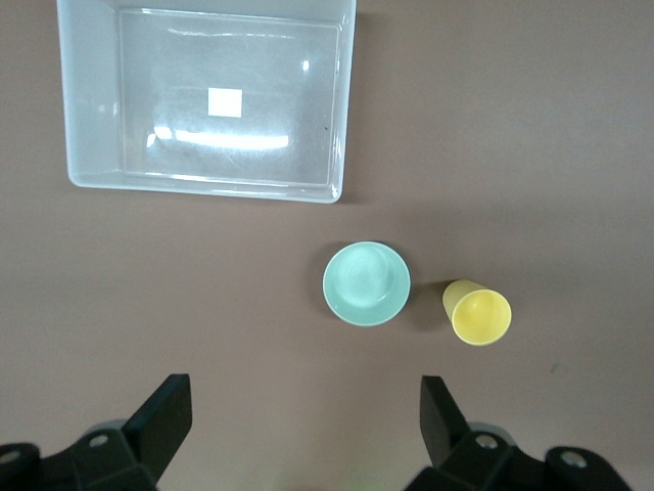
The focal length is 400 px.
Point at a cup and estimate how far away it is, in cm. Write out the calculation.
Location: (477, 311)
Endpoints: (463, 340), (485, 287)
Apparent size = sqrt((485 - 463)**2 + (340 - 287)**2) = 57 px
True size ~ 8.0 cm
Depth = focal length * true size / apparent size = 400 * 8.0 / 57 = 56.1 cm
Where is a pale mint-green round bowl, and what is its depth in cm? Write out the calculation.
Location: (366, 280)
Endpoints: (323, 283), (410, 283)
Apparent size = 410 - 323 = 87 px
True size ~ 12.3 cm
Depth = focal length * true size / apparent size = 400 * 12.3 / 87 = 56.6 cm
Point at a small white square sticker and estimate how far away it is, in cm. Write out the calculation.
Location: (226, 101)
Endpoints: (208, 102), (241, 102)
Apparent size = 241 - 208 = 33 px
True size ~ 4.5 cm
Depth = focal length * true size / apparent size = 400 * 4.5 / 33 = 54.5 cm
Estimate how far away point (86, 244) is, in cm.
57.5
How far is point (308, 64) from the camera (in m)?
0.526
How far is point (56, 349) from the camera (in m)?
0.608
